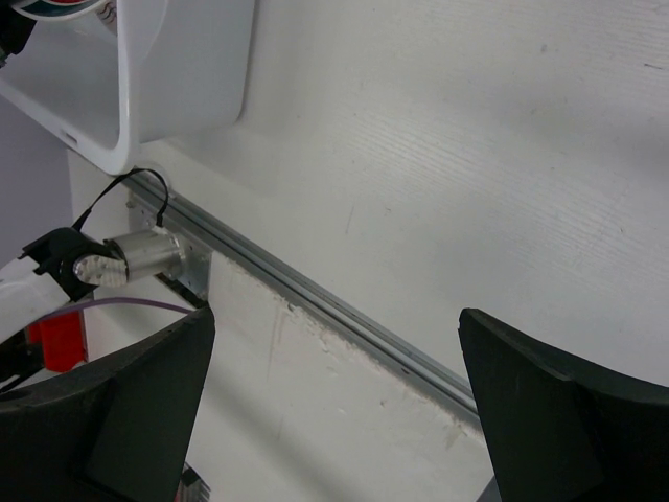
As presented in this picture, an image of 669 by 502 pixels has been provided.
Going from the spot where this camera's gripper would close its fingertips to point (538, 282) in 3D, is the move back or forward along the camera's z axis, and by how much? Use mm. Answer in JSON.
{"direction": "forward", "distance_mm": 156}

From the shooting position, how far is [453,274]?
0.35 metres

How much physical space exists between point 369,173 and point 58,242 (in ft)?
1.23

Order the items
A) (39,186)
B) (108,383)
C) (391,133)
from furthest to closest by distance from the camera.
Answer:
1. (39,186)
2. (391,133)
3. (108,383)

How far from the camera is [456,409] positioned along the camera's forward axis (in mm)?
382

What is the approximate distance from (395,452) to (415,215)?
26.0 cm

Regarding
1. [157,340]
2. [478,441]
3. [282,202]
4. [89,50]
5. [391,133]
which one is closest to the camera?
[157,340]

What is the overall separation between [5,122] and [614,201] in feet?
2.60

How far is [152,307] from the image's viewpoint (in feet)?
2.27

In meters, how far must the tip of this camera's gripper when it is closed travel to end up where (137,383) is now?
0.07

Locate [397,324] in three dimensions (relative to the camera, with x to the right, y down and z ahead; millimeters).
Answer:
(56, 68, 397)

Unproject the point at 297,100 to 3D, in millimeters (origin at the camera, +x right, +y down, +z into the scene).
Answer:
(-40, -146, 392)

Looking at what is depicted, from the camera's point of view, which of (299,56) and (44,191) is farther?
(44,191)

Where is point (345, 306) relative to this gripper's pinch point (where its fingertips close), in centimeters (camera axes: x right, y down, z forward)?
(0.8, 3.2, 28.3)

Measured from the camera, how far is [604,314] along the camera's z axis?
283mm

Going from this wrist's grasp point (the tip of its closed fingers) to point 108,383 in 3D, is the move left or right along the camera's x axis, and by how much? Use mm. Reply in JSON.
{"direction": "left", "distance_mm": 45}

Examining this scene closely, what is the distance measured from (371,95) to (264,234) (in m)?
0.20

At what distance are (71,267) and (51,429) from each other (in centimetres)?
47.9

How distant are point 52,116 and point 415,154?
34.6 centimetres

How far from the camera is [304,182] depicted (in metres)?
0.42

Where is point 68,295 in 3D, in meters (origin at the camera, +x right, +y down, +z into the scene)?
(-0.314, 0.048, 0.471)

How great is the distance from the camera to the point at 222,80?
38.5 cm

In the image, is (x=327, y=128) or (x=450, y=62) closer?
(x=450, y=62)

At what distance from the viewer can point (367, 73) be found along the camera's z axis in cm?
34.1

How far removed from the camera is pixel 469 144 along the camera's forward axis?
30.8 centimetres

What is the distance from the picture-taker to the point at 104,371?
0.09m

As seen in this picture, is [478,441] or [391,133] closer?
[391,133]
